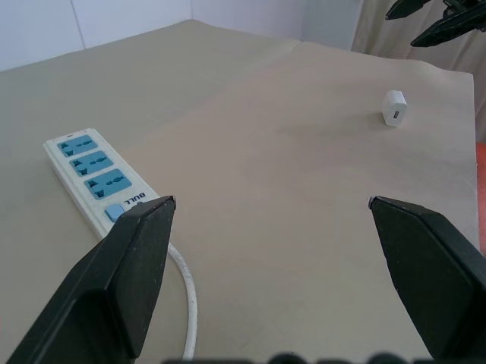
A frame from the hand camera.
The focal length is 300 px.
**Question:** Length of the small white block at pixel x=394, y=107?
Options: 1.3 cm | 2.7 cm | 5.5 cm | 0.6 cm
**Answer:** 5.5 cm

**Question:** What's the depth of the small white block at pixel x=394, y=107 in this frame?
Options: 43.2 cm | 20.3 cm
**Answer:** 43.2 cm

